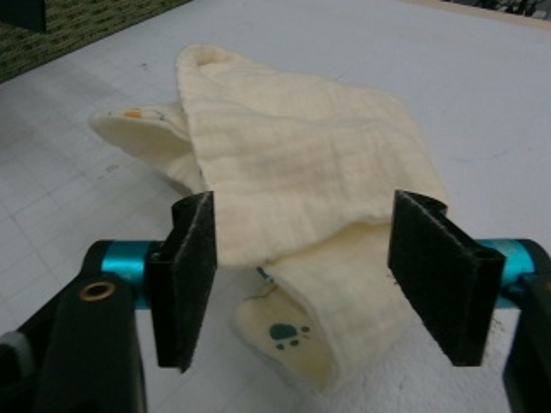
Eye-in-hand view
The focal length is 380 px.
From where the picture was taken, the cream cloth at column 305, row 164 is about 16 cm away.
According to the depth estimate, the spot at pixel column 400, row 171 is 16 cm from the camera.
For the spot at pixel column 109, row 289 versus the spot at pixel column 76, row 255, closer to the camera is the spot at pixel column 109, row 289.
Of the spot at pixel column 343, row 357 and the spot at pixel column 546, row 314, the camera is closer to the spot at pixel column 546, row 314.
